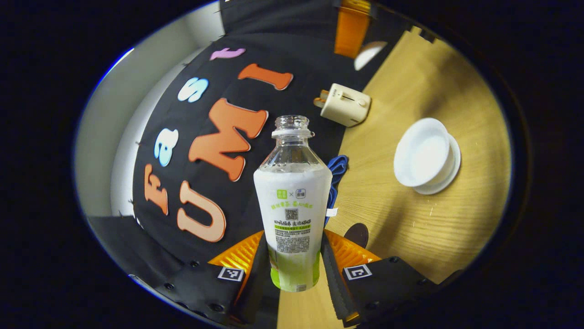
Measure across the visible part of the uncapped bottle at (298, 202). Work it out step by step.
Actual span ≈ 4.8 cm
Endpoints: (260, 209), (328, 197)
Apparent span = sqrt((328 - 260)^2 + (209 - 197)^2) = 69 px
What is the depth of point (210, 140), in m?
0.557
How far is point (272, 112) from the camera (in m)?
0.596
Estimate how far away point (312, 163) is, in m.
0.094
